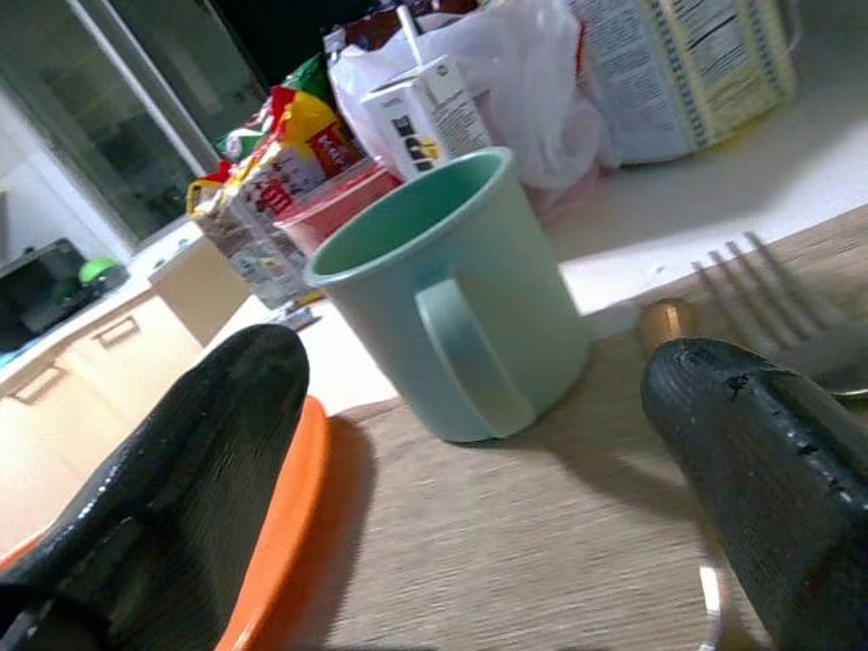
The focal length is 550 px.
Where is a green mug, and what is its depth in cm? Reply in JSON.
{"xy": [456, 305], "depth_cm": 14.5}
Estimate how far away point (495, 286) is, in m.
0.165
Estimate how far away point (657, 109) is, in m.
0.293
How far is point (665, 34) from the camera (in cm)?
27.1
